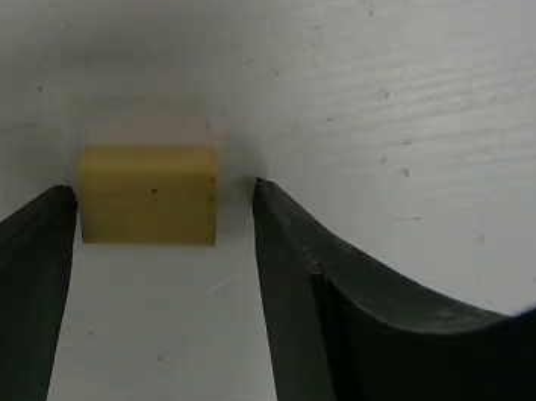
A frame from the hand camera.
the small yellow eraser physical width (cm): 3.2
